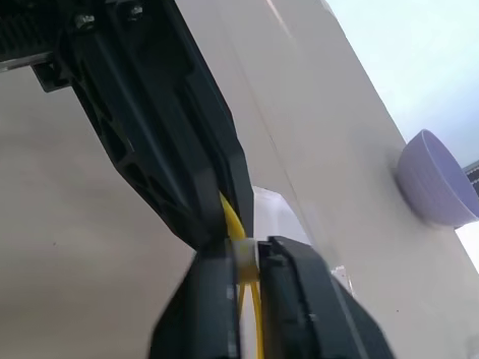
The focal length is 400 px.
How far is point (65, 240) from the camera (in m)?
0.17
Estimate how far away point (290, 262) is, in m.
0.08
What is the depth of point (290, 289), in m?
0.07
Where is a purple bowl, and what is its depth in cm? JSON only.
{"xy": [437, 190], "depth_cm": 45.4}
